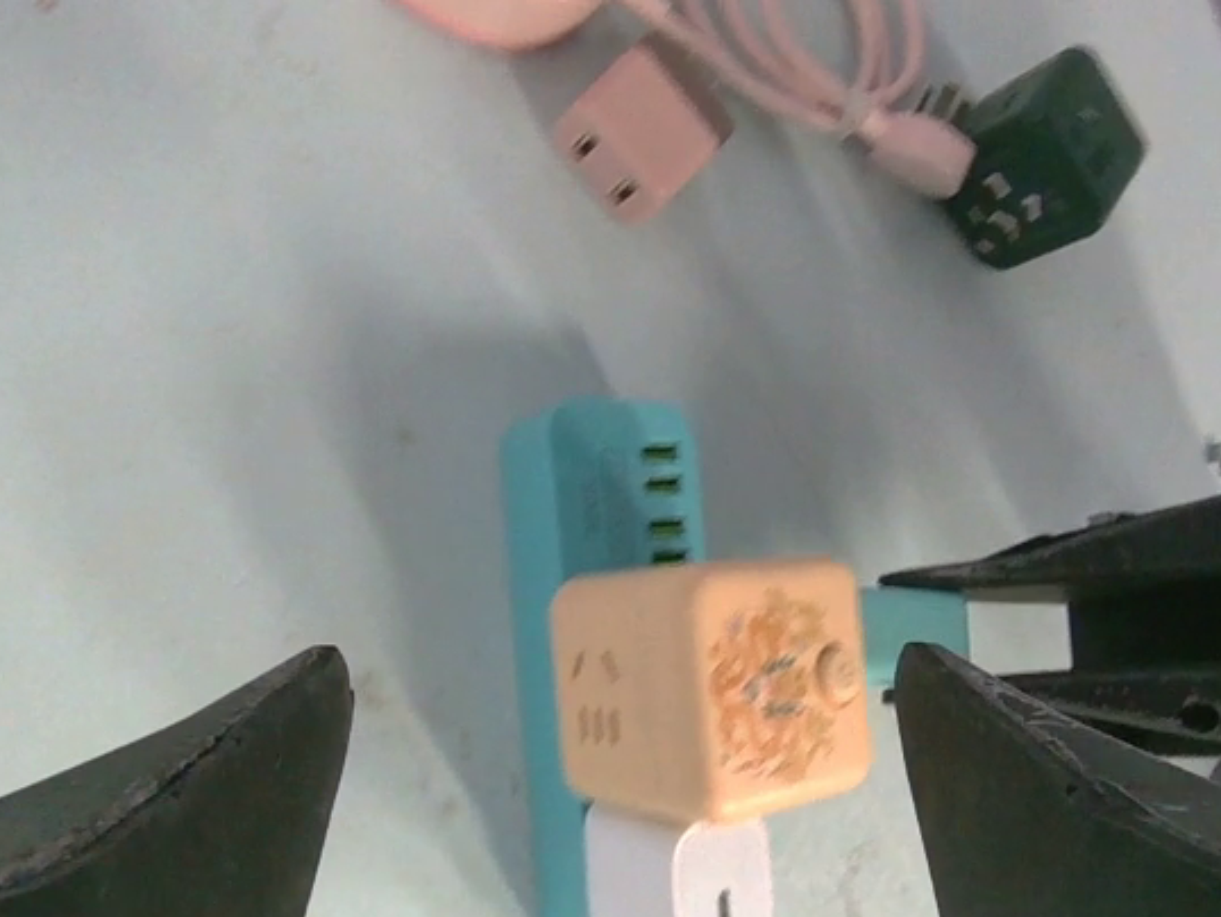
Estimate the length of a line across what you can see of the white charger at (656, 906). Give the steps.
True span ≈ 4.4 cm
Opposite edges: (591, 906), (772, 906)
Apparent span = 772 - 591 = 181 px
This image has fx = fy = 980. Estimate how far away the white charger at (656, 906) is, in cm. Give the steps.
Depth = focal length * true span / apparent span = 980 * 4.4 / 181 = 23.8 cm
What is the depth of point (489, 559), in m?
0.28
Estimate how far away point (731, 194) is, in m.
0.35
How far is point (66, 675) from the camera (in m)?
0.23
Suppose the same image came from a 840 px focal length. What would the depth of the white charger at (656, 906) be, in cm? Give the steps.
Depth = focal length * true span / apparent span = 840 * 4.4 / 181 = 20.4 cm
